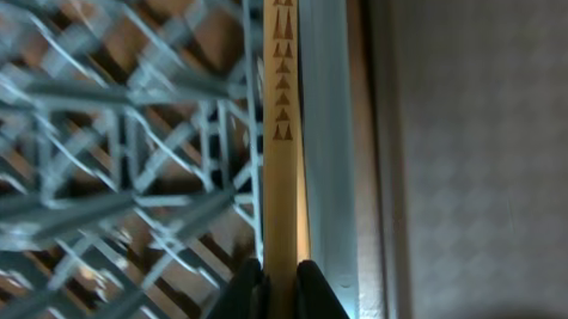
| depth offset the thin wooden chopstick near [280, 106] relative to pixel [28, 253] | -5.1 inches |
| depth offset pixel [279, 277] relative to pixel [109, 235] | -5.0 inches |
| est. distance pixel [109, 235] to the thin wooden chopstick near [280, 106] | 6.5 inches |
